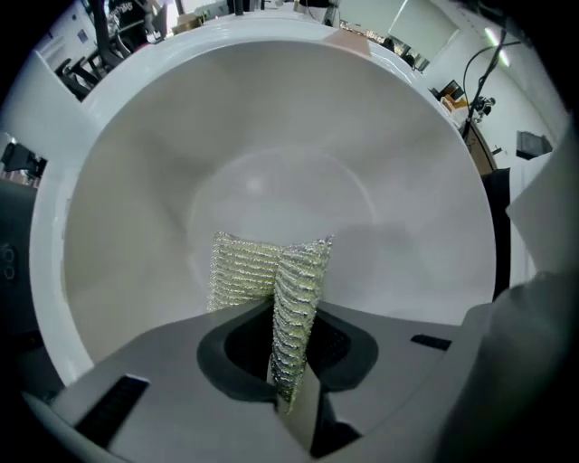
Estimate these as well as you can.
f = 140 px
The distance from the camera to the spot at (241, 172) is 13.7 centimeters.
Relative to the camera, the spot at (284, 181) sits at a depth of 13.8 centimeters.
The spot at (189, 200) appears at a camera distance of 13.5 centimeters.
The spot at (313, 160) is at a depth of 13.8 centimeters.
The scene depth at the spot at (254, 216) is 13.7 centimeters.
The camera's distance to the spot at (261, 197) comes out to 13.8 centimeters.
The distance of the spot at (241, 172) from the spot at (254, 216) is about 5.2 centimeters.
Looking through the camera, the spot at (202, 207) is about 13.7 centimeters away.
